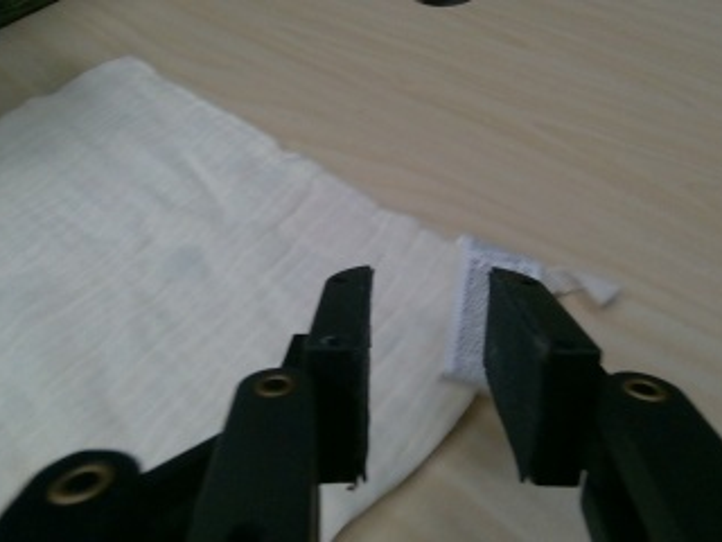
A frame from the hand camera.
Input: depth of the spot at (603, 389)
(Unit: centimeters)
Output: 6.8 centimeters, roughly.
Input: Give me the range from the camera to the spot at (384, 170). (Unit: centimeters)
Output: Approximately 23.4 centimeters.
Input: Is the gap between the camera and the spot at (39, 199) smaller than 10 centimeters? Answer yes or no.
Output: no
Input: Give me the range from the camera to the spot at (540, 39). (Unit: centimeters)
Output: It's about 27.9 centimeters away.
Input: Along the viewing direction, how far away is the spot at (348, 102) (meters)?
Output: It's about 0.266 meters away.
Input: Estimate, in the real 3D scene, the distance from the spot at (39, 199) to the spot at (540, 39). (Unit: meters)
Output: 0.285 meters or so.
